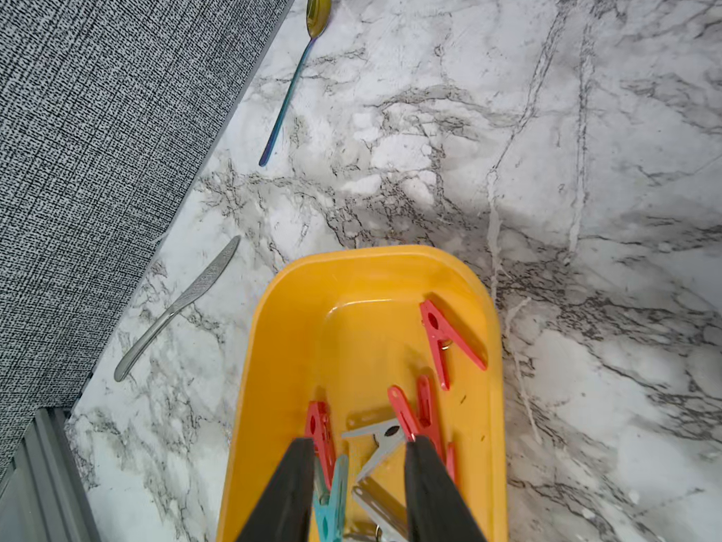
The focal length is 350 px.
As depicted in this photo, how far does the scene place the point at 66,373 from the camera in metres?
0.51

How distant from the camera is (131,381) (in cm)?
40.7

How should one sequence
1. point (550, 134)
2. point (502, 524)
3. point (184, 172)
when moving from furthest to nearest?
1. point (184, 172)
2. point (550, 134)
3. point (502, 524)

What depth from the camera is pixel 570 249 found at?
219 mm

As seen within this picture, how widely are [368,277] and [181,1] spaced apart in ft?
1.49

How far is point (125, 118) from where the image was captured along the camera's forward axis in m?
0.45

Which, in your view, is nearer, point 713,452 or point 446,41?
point 713,452

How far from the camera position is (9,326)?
43.7 centimetres

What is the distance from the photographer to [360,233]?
30.2cm

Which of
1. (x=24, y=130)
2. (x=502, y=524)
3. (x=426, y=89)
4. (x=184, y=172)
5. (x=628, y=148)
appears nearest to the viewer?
(x=502, y=524)

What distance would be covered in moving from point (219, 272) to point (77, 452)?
0.917 ft

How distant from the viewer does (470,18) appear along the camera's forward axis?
11.92 inches

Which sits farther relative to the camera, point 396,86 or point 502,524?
point 396,86

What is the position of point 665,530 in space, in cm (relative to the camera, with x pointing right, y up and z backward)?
(14.5, -11.5, -17.0)

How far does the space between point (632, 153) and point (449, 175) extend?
0.377ft

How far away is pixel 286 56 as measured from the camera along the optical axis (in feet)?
1.39

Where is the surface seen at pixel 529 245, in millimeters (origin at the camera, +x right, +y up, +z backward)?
(112, 16, -232)

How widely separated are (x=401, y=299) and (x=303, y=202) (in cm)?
14.8

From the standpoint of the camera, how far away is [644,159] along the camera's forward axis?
212 mm

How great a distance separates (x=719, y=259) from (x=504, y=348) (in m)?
0.12

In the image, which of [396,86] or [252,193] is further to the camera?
[252,193]

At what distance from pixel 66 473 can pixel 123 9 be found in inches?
20.60

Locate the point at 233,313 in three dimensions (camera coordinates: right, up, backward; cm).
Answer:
(-12.9, -3.9, -35.3)
